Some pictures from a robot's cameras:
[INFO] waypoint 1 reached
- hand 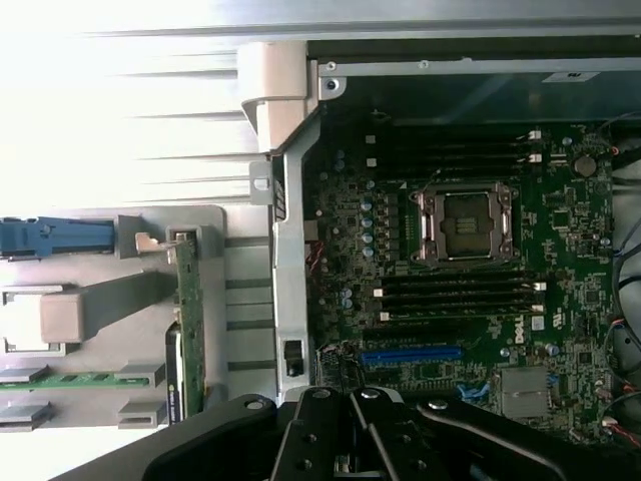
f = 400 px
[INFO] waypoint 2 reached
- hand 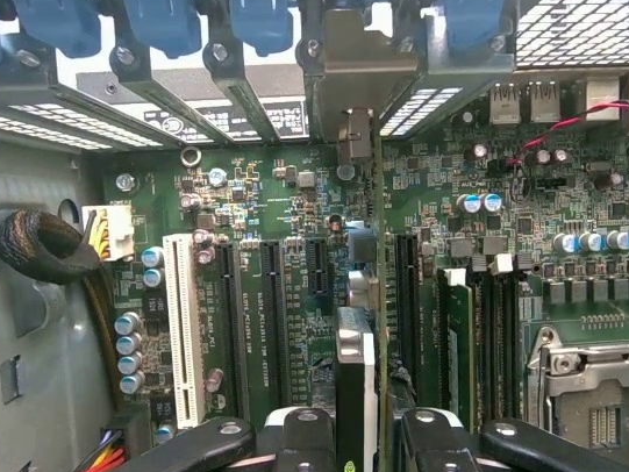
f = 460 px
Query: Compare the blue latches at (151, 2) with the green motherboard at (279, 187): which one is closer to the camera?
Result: The closer one is the blue latches.
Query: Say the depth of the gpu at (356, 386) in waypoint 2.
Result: It's 123 millimeters away.
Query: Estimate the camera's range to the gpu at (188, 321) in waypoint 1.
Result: Close to 310 millimeters.
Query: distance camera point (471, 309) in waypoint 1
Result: 361 millimeters from the camera.
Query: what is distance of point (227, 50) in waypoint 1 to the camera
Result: Point (227, 50) in waypoint 1 sits about 368 millimeters away.
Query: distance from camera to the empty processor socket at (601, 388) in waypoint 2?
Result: The empty processor socket at (601, 388) in waypoint 2 sits about 213 millimeters away.
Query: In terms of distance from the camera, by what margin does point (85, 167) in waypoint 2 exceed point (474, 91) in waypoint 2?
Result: Point (85, 167) in waypoint 2 is farther by 88 millimeters.
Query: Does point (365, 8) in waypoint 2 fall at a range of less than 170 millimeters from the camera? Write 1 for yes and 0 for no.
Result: 1
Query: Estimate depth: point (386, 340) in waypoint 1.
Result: Close to 363 millimeters.
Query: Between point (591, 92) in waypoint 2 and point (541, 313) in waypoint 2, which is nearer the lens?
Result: Point (591, 92) in waypoint 2 is in front.
